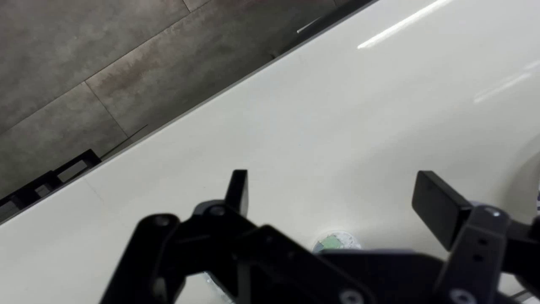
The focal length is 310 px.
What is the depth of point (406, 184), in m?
0.361
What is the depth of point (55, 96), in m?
1.102
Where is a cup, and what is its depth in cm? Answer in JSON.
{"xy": [336, 240], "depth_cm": 37.9}
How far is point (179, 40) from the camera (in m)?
1.065
